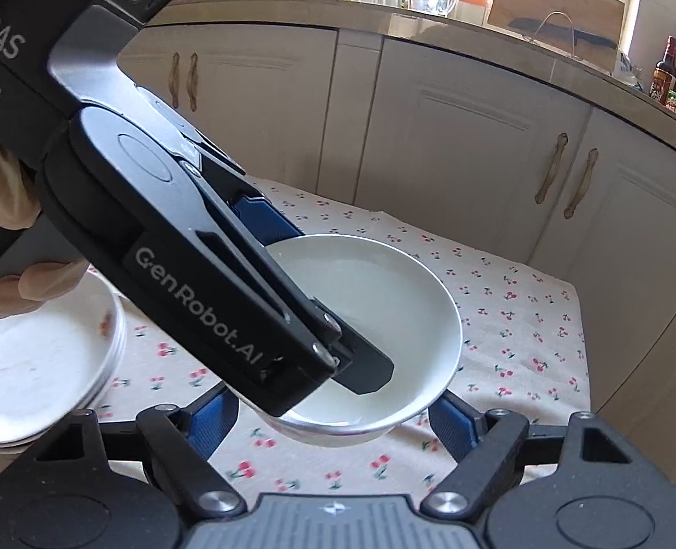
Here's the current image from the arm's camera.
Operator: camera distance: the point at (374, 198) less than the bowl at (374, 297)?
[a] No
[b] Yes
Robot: [a] No
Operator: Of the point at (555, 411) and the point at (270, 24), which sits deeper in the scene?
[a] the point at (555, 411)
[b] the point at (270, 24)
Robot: [b] the point at (270, 24)
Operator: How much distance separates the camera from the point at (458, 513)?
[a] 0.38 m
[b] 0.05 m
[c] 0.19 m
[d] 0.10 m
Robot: [b] 0.05 m
